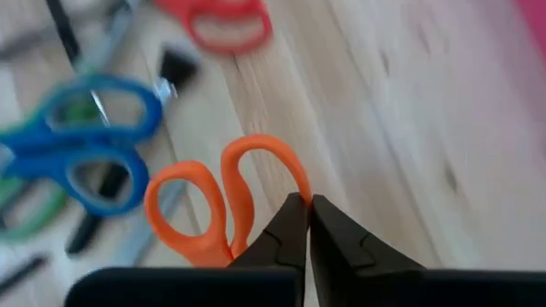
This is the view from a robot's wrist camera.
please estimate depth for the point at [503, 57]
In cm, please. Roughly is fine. 17
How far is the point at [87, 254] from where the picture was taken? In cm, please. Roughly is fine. 18
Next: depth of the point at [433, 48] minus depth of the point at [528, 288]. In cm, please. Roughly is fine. 14
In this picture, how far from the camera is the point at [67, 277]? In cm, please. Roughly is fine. 18
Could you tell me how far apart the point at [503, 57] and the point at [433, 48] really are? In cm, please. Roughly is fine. 4
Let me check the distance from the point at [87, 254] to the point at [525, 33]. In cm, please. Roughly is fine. 29
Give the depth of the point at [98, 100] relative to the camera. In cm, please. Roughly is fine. 19
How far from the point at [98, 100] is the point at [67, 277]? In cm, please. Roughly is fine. 11
